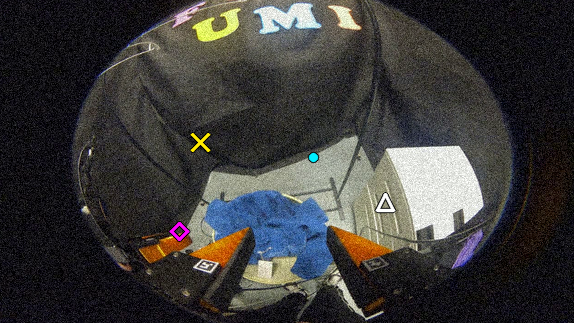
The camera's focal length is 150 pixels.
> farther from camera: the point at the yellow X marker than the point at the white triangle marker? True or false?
True
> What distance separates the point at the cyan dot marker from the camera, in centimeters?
116.7 centimeters
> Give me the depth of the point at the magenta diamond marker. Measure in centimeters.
83.7 centimeters
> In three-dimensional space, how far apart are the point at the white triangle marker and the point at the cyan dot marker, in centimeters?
79.7 centimeters
